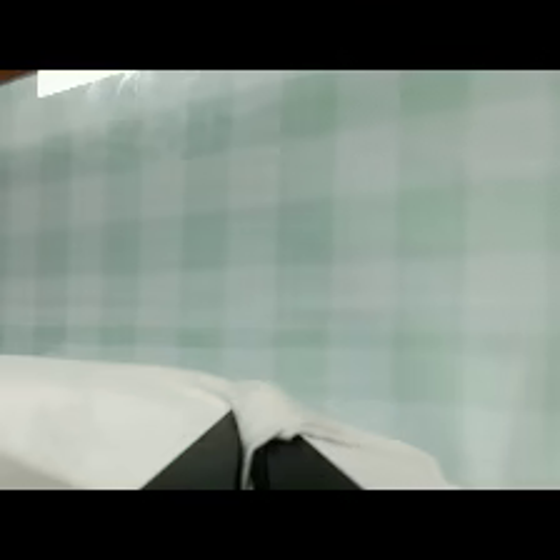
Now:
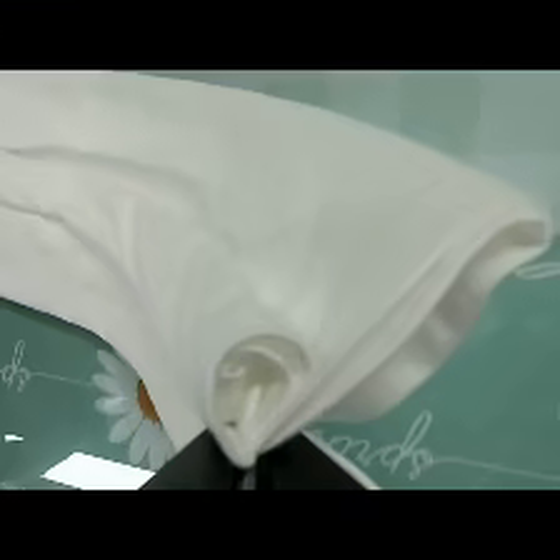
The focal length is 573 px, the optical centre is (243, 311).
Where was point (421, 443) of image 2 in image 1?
out of view
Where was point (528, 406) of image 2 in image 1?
out of view
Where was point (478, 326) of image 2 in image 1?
out of view
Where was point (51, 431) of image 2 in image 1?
out of view
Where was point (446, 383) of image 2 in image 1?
out of view
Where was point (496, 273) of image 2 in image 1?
out of view
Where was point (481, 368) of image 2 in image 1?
out of view
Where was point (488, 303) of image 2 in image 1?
out of view
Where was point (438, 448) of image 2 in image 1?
out of view
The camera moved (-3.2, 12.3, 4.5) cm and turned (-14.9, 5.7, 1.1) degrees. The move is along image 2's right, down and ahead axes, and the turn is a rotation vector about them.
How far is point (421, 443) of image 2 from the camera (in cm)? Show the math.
In image 1: out of view, so can't triangulate
Depth ≈ 34.5 cm
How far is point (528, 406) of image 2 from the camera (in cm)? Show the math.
In image 1: out of view, so can't triangulate
Depth ≈ 31.6 cm
